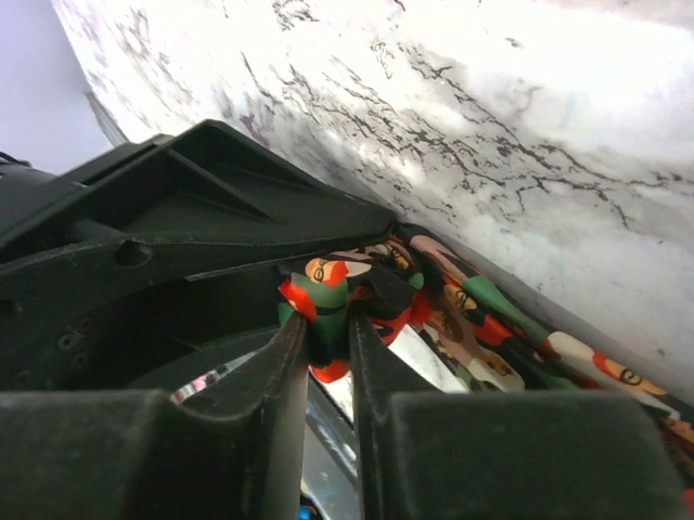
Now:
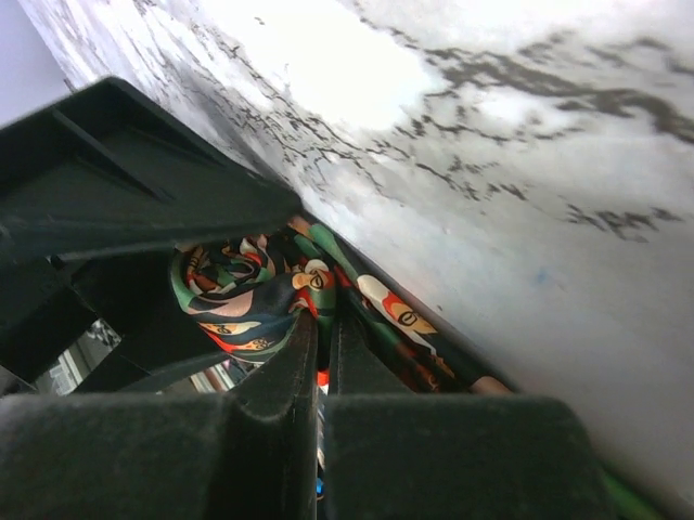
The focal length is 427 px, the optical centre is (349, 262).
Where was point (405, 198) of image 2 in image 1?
[671, 235]
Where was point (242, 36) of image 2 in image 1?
[467, 56]
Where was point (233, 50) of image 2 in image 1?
[438, 70]
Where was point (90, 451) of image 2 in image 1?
on the gripper
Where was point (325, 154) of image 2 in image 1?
[545, 183]
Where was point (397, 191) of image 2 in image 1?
[662, 226]
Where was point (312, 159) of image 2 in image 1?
[515, 188]
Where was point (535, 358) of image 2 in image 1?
out of view
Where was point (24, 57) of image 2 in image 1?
[50, 68]
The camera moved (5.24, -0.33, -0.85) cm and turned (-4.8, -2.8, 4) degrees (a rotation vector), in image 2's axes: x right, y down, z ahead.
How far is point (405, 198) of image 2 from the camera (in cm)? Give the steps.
Match in image 1: (671, 235)
Lens distortion: small
Without the rotation = (671, 235) rotated by (4.8, 2.8, -4) degrees = (705, 173)
Shift in x = 705 - 405 = 300 px
Pixels from centre = 705 - 349 = 356 px
Depth = (focal length * move right - pixels from centre * move ahead) / shift = (427 * 5.24 - 356 * (-0.85)) / 300 = (2237.48 - (-302.6)) / 300 = 2540.08 / 300 = 8.5 cm
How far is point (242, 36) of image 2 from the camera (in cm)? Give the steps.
Match in image 1: (467, 56)
Lens distortion: small
Without the rotation = (467, 56) rotated by (4.8, 2.8, -4) degrees = (479, -3)
Shift in x = 479 - 242 = 237 px
Pixels from centre = 479 - 349 = 130 px
Depth = (focal length * move right - pixels from centre * move ahead) / shift = (427 * 5.24 - 130 * (-0.85)) / 237 = (2237.48 - (-110.5)) / 237 = 2347.98 / 237 = 9.9 cm
